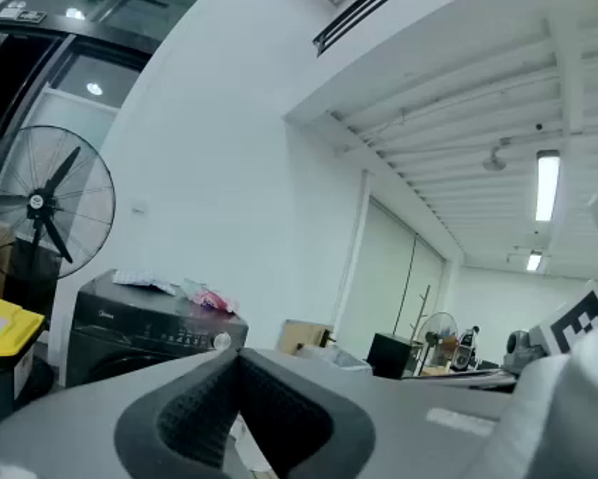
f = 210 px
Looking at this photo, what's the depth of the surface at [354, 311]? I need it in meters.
That's 2.678 meters.
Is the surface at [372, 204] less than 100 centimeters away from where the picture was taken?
No
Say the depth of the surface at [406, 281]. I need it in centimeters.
About 359.4 centimeters from the camera.
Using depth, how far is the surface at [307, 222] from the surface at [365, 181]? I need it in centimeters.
I'd say 102.7 centimeters.
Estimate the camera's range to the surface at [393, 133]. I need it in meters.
I'd estimate 2.131 meters.
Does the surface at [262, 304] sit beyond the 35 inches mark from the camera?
Yes
